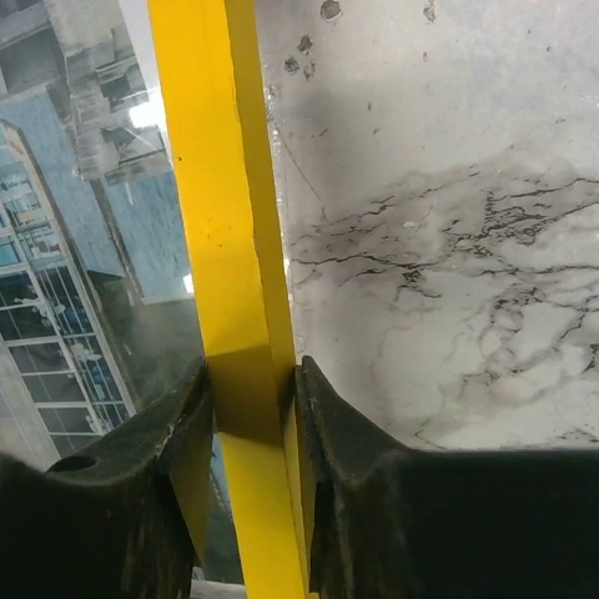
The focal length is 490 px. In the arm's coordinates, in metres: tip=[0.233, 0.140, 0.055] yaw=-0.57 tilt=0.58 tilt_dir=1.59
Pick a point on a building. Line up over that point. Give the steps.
Building: at (66, 49)
Going straight down, the gripper lands at: (263, 367)
Error right in the image ≈ -0.082 m
Error up in the image ≈ 0.093 m
Image right, in the arm's axes = (cos(yaw), sin(yaw)) = (cos(-0.57), sin(-0.57)) = (0.842, -0.540)
Image up, in the arm's axes = (-sin(yaw), cos(yaw)) = (0.540, 0.842)
Move = error right * image right + error up * image up = -0.082 * (0.842, -0.540) + 0.093 * (0.540, 0.842) = (-0.019, 0.123) m
Goal = tip + move = (0.233, 0.140) + (-0.019, 0.123) = (0.214, 0.263) m
Distance to move = sqrt((-0.019)^2 + 0.123^2) = 0.124 m
Lined up to begin with (within 0.02 m)? 0.124 >= 0.02, so no
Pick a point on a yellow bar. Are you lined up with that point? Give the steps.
Yellow bar: at (205, 40)
Going straight down, the gripper lands at: (263, 367)
Error right in the image ≈ -0.006 m
Error up in the image ≈ 0.087 m
Image right, in the arm's axes = (cos(yaw), sin(yaw)) = (cos(-0.57), sin(-0.57)) = (0.842, -0.540)
Image up, in the arm's axes = (-sin(yaw), cos(yaw)) = (0.540, 0.842)
Move = error right * image right + error up * image up = -0.006 * (0.842, -0.540) + 0.087 * (0.540, 0.842) = (0.042, 0.076) m
Goal = tip + move = (0.233, 0.140) + (0.042, 0.076) = (0.275, 0.216) m
Distance to move = sqrt(0.042^2 + 0.076^2) = 0.087 m
Lined up (within 0.02 m)? 0.087 >= 0.02, so no
